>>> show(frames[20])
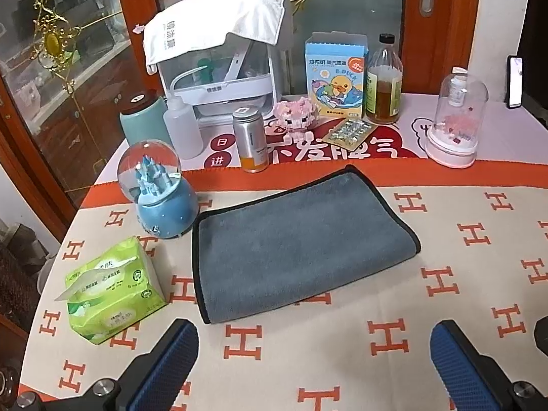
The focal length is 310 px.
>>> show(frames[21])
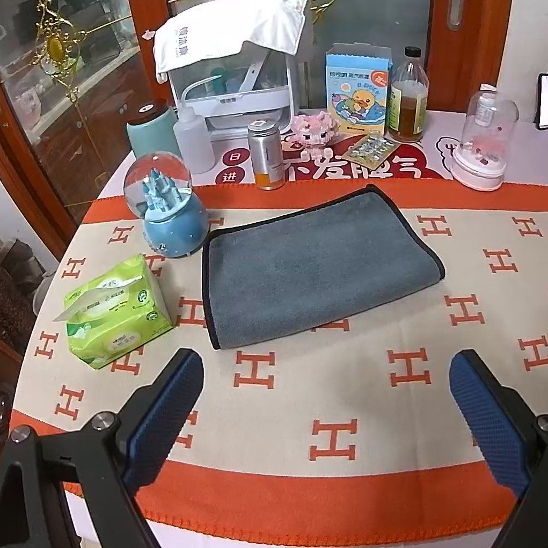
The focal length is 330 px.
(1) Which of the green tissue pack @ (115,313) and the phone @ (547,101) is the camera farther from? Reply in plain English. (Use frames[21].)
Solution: The phone is the farther one.
